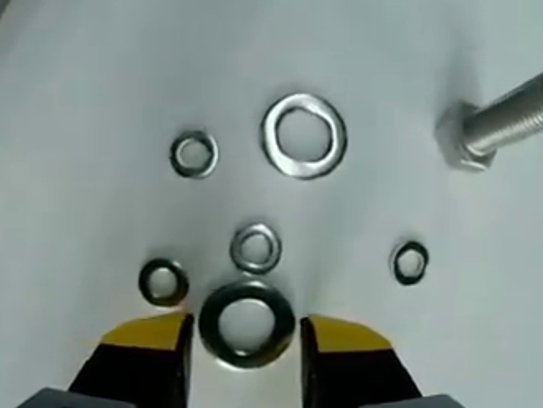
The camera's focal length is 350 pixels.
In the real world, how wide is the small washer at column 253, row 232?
1.9 cm.
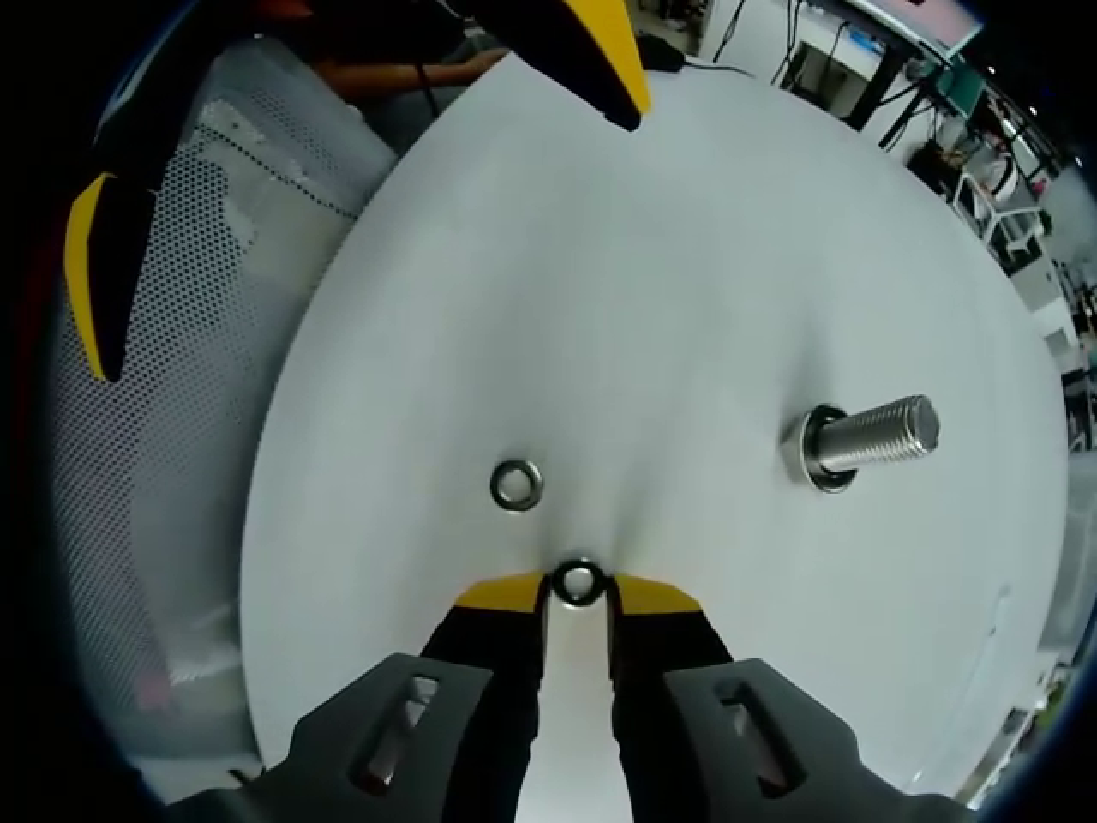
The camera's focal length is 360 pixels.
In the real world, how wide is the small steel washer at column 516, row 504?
1.8 cm.
